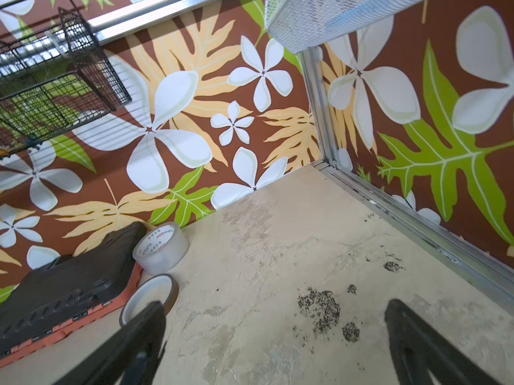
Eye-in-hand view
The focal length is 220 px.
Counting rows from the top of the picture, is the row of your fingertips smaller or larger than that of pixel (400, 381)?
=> Smaller.
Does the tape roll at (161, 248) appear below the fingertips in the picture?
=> No.
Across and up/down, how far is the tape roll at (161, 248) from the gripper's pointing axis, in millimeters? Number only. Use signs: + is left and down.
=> 207, 199
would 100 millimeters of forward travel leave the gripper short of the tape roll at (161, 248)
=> Yes.
